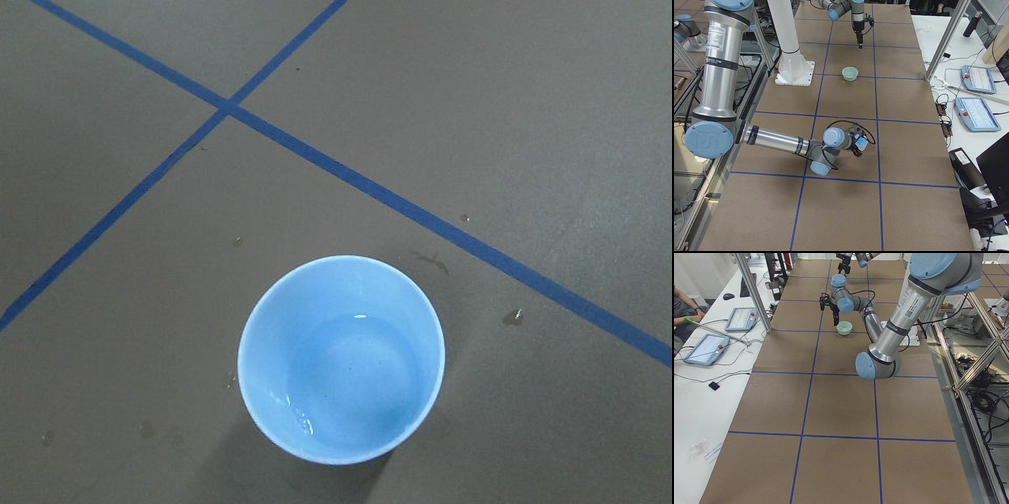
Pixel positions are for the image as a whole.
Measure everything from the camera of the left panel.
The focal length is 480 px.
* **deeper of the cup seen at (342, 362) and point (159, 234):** Point (159, 234)
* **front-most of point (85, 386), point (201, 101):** Point (85, 386)
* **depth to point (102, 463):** 25.3 cm
